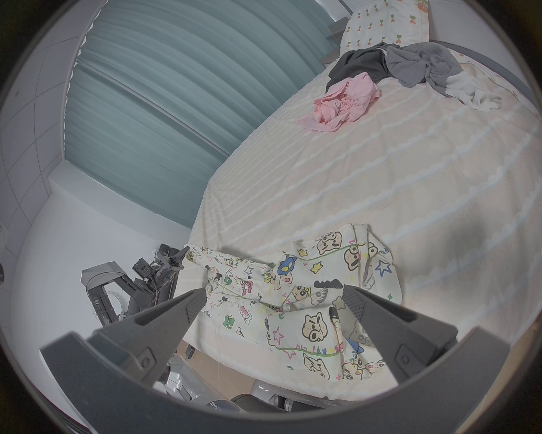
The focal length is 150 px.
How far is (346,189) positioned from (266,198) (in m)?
0.274

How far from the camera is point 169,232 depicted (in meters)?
2.144

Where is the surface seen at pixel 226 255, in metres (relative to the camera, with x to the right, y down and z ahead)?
(-0.129, 0.114, 0.416)

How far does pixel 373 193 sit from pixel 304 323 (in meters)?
0.250

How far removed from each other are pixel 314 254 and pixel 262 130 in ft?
3.259

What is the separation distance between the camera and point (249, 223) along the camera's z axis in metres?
0.504

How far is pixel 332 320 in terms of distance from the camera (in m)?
0.151

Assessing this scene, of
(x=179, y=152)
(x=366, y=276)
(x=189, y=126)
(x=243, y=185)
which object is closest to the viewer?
(x=366, y=276)

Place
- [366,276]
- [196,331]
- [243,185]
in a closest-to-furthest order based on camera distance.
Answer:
1. [366,276]
2. [196,331]
3. [243,185]

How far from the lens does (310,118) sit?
1.686 ft

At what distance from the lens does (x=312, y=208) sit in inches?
13.02

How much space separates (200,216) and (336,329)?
3.800 ft

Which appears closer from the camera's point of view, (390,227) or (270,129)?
(390,227)

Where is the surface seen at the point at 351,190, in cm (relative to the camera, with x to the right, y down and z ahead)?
(16.5, -5.3, 27.2)

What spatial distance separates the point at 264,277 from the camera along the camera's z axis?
12.96 inches

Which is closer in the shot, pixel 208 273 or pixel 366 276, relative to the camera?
pixel 366 276

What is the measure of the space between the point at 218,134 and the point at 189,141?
1.114 feet

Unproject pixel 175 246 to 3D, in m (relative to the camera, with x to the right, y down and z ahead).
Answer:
(-1.565, 0.478, 2.134)

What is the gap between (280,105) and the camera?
1170 millimetres

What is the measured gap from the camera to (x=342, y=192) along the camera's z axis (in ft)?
0.937

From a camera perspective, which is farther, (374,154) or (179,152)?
(179,152)

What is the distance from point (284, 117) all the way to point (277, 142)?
256 millimetres

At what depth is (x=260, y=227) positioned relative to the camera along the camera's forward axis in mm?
446
